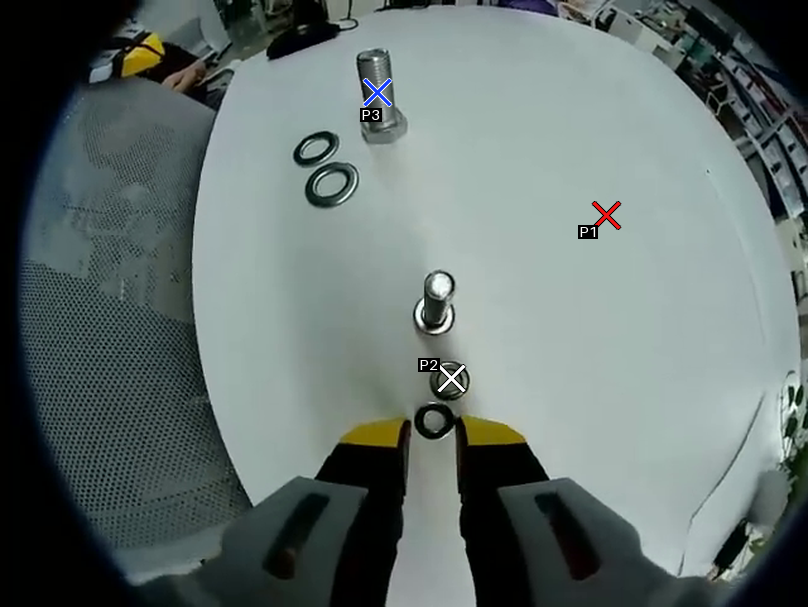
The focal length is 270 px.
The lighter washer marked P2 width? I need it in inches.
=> 0.8 inches
